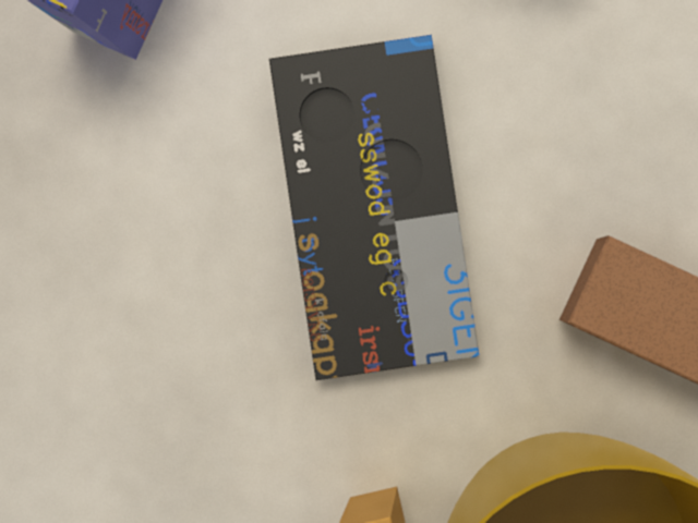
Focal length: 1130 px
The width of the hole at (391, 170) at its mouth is 2.7 centimetres.
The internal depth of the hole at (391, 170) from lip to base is 0.3 centimetres.
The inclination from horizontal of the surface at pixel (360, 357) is 0 degrees.
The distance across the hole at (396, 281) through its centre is 1.0 centimetres.
